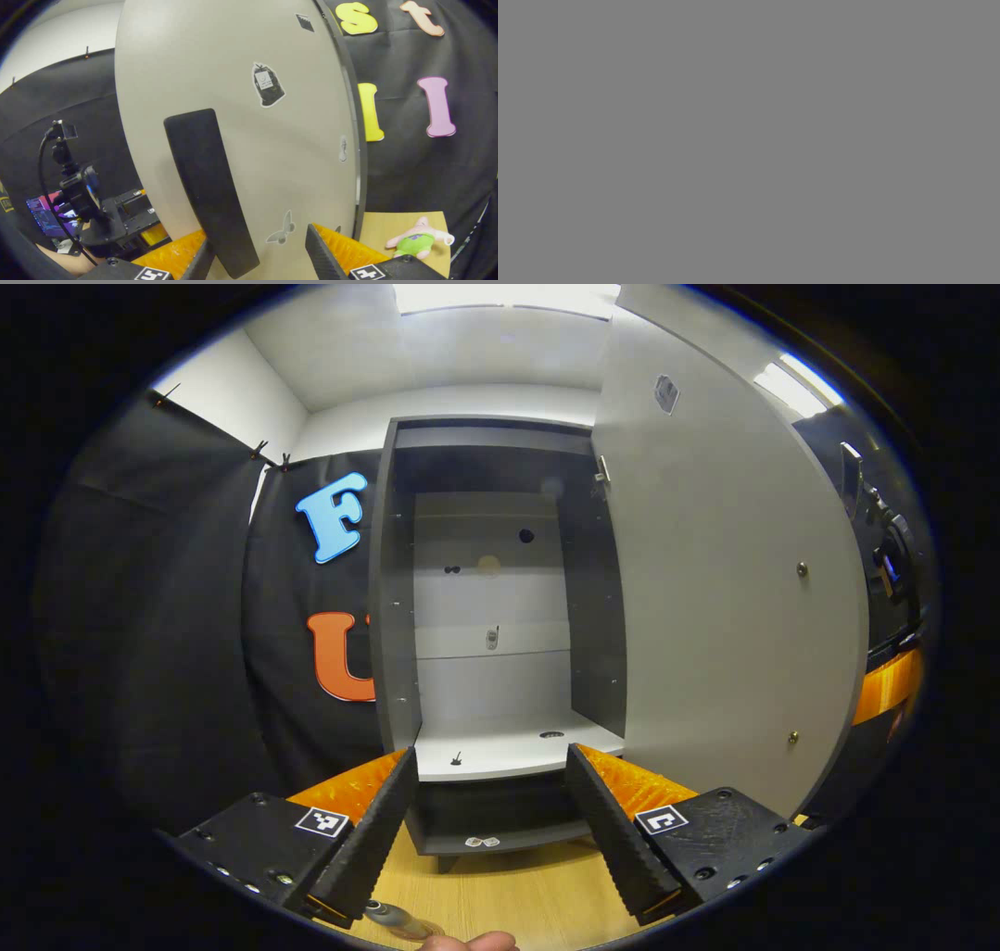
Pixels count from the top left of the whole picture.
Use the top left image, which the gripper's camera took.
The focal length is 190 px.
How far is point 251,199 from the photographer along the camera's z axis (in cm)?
15.5

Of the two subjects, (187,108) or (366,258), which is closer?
(366,258)

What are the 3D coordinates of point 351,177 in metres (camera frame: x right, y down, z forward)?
(0.186, 0.074, 0.298)

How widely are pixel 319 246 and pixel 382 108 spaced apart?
0.691 m

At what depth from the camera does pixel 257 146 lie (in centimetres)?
16.0

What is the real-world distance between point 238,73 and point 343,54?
23.7 centimetres

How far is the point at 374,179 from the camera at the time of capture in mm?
634

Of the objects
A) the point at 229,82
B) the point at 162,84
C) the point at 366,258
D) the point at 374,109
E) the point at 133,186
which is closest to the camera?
the point at 366,258

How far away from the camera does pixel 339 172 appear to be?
262 millimetres

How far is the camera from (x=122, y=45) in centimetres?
8.9

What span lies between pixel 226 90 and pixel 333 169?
199 mm

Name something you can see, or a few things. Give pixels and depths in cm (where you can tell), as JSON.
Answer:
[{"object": "long black handle", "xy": [211, 193], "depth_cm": 10.9}, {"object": "plush toy", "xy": [420, 236]}]

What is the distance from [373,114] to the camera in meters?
0.601

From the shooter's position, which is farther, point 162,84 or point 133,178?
point 133,178

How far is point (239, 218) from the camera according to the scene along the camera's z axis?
124 millimetres

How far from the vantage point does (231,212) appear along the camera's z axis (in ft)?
0.390

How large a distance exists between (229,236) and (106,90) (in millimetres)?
1336

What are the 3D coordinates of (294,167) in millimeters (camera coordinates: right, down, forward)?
(48, 33, 192)
